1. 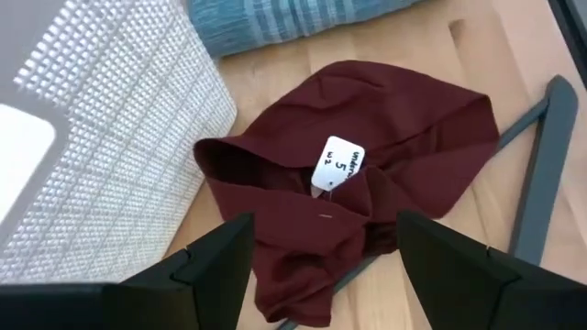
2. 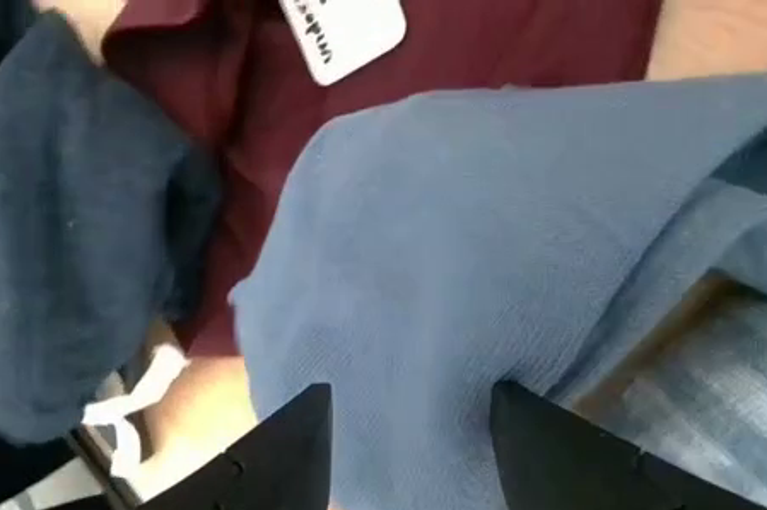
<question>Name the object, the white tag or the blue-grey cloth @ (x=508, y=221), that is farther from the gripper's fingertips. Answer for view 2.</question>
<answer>the white tag</answer>
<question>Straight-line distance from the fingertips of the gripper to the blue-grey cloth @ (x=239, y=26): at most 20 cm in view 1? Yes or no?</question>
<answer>no</answer>
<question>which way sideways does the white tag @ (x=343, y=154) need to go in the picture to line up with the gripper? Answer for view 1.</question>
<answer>left</answer>
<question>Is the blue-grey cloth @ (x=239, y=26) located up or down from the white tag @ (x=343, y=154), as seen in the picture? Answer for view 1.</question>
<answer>up</answer>
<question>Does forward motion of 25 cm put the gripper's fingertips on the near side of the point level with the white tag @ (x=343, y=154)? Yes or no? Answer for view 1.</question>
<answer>no</answer>
